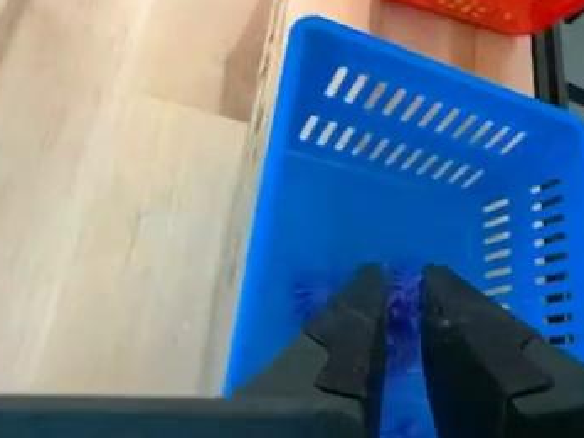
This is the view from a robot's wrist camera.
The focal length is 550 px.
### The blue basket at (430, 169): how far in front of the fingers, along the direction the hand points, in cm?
Looks like 11.1 centimetres.

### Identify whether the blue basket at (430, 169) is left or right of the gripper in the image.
The answer is right.

